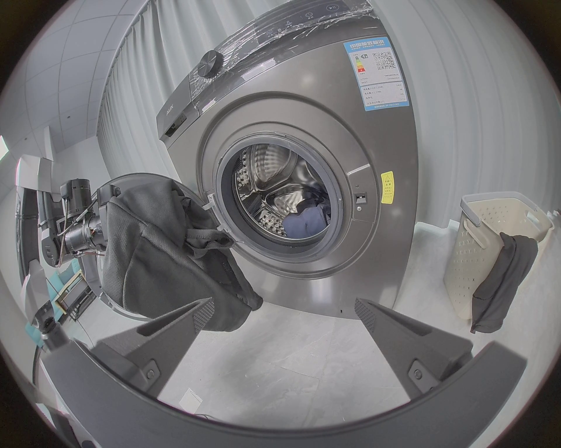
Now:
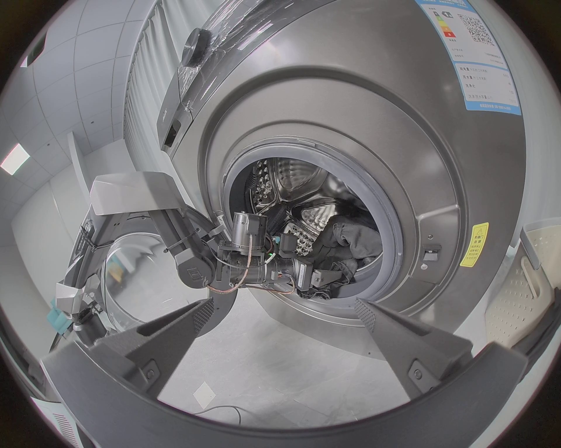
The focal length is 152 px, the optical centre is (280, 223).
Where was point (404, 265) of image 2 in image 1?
[346, 210]
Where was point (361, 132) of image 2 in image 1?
[309, 128]
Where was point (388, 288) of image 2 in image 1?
[339, 231]
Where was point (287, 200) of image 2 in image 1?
[262, 190]
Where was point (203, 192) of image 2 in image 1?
[198, 174]
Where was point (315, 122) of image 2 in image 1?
[285, 123]
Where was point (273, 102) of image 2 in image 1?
[261, 110]
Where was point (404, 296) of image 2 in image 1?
[352, 237]
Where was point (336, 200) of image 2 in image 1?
[303, 187]
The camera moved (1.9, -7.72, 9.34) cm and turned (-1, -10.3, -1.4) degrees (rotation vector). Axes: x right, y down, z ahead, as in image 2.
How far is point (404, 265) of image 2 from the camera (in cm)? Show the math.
In image 1: (346, 210)
Lens distortion: too large to triangulate
Depth ≈ 14.7 cm
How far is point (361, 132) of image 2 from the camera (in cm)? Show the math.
In image 1: (309, 128)
Lens distortion: too large to triangulate
Depth ≈ 10.9 cm
